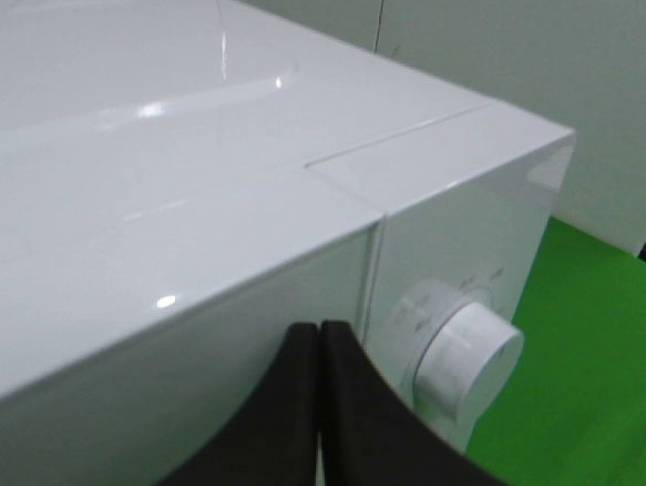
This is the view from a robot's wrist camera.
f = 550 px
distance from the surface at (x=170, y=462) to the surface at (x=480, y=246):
4.2 inches
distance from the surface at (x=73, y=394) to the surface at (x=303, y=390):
1.4 inches
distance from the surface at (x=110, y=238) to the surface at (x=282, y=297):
1.4 inches
